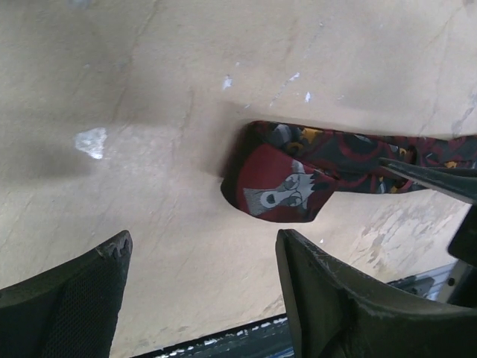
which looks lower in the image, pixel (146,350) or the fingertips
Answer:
pixel (146,350)
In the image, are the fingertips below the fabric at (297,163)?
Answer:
yep
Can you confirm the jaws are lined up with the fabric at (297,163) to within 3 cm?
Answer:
nope
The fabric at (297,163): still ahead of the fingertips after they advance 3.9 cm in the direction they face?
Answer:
yep
